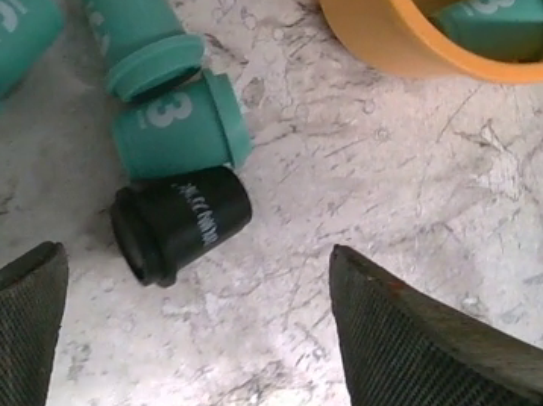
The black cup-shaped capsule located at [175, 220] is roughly 2.8 cm across.
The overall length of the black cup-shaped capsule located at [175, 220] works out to 4.7 cm.
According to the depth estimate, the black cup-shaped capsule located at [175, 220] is 19.1 cm from the camera.
